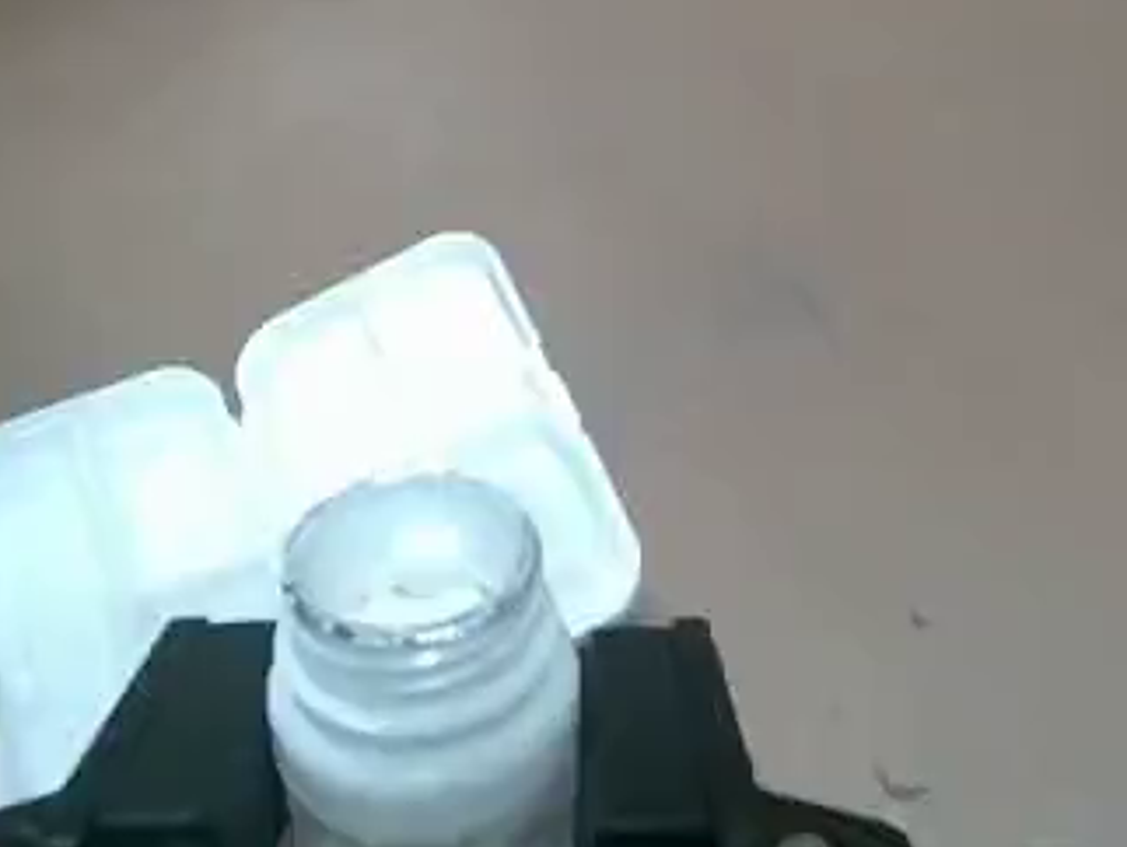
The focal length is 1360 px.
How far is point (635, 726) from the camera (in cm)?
12.3
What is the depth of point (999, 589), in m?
0.313
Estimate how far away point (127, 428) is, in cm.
34.2
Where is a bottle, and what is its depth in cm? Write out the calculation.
Pixel: (425, 656)
Edge pixels: (278, 752), (572, 752)
Size in pixels = 572 - 278 = 294 px
Physical size ≈ 2.7 cm
Depth = focal length * physical size / size in pixels = 1360 * 2.7 / 294 = 12.5 cm
